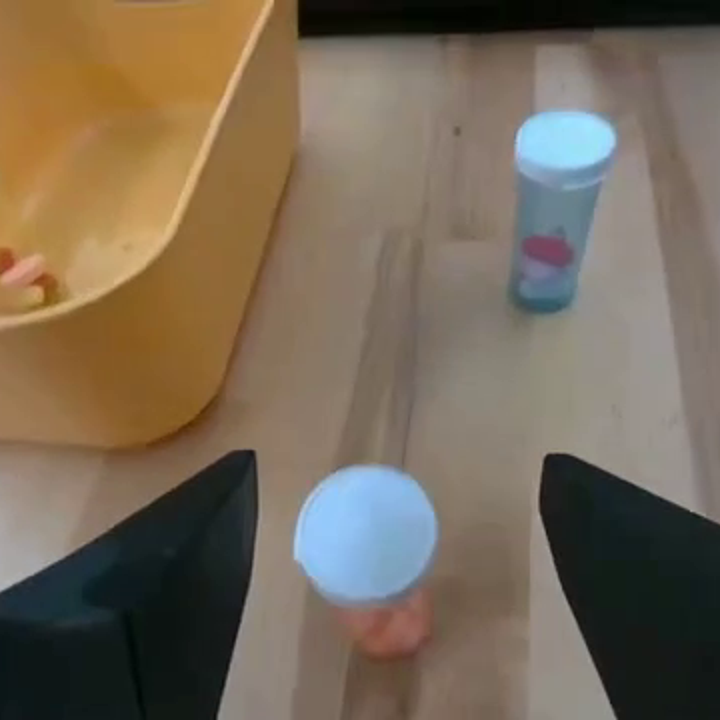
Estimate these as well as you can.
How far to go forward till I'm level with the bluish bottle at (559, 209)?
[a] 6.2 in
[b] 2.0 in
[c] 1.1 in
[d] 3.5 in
d
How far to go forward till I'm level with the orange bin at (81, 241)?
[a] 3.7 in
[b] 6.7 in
b
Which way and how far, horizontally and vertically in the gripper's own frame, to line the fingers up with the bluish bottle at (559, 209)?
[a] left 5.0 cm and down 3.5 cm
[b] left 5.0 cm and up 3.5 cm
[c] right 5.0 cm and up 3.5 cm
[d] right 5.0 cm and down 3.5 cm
c
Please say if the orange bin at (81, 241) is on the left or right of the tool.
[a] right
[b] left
b
